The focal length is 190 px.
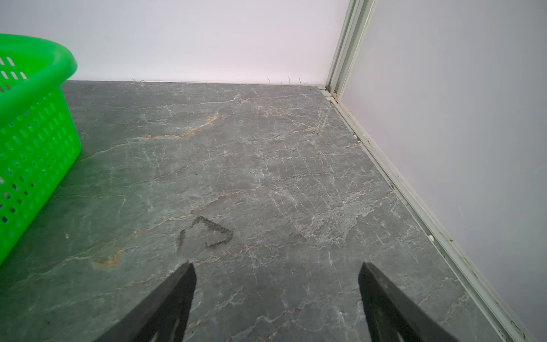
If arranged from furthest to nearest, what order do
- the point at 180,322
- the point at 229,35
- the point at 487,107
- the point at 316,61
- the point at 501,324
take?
the point at 316,61, the point at 229,35, the point at 487,107, the point at 501,324, the point at 180,322

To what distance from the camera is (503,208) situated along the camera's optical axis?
0.652 feet

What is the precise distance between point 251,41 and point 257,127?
198 mm

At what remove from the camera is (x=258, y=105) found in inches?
13.52

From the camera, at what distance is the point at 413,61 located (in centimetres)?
28.8

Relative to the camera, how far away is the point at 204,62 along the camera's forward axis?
385 mm

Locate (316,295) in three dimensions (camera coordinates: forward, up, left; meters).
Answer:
(0.158, -0.101, -0.033)

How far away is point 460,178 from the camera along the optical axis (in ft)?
0.767

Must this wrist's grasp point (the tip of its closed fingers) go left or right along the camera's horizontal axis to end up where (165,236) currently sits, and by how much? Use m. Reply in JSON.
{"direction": "left", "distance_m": 0.099}

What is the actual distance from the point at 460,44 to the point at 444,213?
0.640ft

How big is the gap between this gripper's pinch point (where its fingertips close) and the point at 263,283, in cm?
7.7

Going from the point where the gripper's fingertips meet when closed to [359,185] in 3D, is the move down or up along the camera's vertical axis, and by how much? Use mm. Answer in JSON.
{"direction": "up", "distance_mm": 25}

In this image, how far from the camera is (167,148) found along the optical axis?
0.243 metres

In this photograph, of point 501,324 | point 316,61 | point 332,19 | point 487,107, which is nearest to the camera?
point 501,324

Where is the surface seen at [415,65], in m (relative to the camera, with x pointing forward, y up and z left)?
(0.286, 0.138, -0.207)

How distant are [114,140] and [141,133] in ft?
0.100

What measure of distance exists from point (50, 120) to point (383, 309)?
0.283 m

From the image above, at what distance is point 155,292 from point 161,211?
0.130m

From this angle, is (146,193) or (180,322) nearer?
(180,322)

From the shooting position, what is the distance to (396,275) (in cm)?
17.9

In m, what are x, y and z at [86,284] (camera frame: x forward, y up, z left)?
(0.145, -0.084, 0.144)

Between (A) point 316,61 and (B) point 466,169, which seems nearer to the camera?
(B) point 466,169

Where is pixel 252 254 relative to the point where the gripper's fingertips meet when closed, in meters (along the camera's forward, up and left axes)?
(0.078, -0.025, 0.020)

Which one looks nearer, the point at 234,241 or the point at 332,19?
the point at 234,241

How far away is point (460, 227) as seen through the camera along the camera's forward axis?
0.764 ft

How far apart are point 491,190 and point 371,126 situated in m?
0.195

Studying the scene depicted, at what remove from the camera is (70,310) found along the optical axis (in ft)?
0.442
